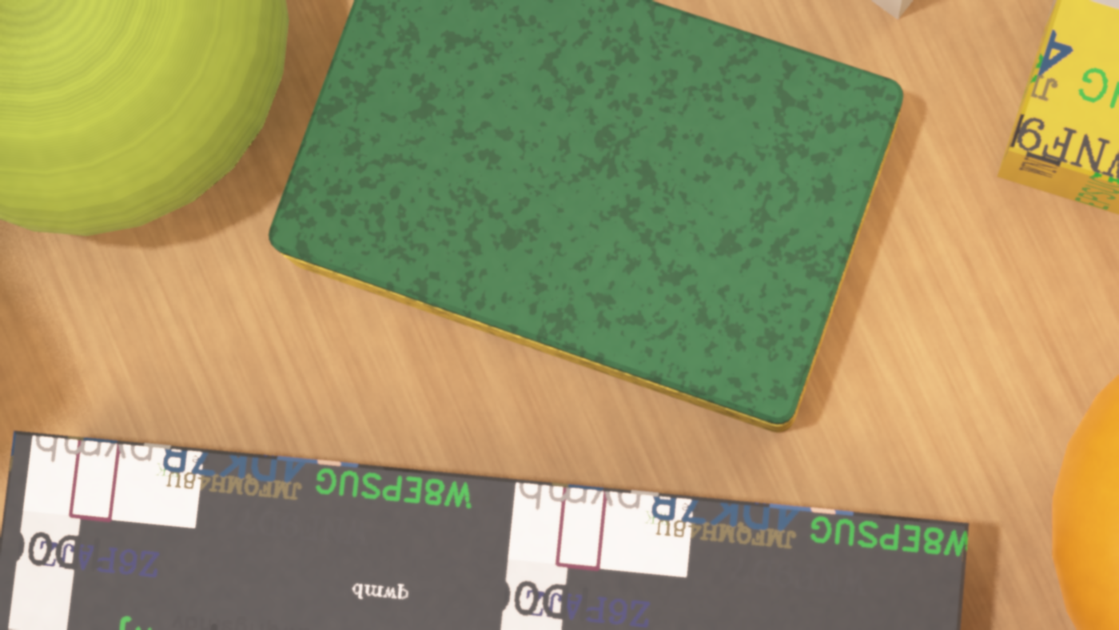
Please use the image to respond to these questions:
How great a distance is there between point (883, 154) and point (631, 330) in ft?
0.20

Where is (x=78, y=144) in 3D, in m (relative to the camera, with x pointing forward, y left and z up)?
(0.484, 0.090, 0.032)

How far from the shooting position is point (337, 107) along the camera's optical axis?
52.1cm

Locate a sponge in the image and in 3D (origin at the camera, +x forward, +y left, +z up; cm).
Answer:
(595, 186), at (51.5, -0.7, 2.6)

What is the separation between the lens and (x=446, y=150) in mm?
518

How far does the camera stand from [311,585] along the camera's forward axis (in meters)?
0.50

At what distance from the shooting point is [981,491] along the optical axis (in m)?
0.53

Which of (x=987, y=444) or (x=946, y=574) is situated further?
(x=987, y=444)

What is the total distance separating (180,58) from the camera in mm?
484

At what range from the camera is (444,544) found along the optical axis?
1.628 feet

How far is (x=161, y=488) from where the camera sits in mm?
502

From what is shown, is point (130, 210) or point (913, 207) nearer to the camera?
point (130, 210)

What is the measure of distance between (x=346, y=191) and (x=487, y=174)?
29 millimetres

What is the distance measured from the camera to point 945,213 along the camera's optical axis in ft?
1.75

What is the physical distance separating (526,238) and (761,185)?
4.8cm

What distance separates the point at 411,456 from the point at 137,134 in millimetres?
95

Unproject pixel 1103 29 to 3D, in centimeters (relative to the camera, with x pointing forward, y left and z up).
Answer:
(50.6, -10.7, 5.6)
